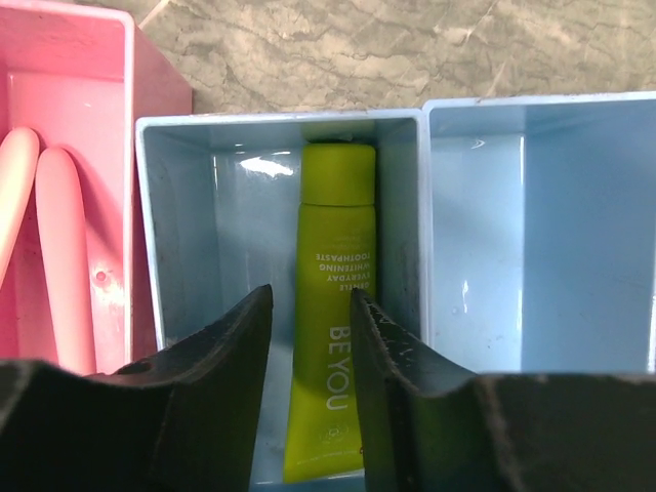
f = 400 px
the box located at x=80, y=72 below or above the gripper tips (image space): Above.
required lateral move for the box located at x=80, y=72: Left.
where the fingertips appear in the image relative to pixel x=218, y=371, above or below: Above.
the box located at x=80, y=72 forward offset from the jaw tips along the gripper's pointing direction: 61 mm.
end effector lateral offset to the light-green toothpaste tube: Right: 9 mm.
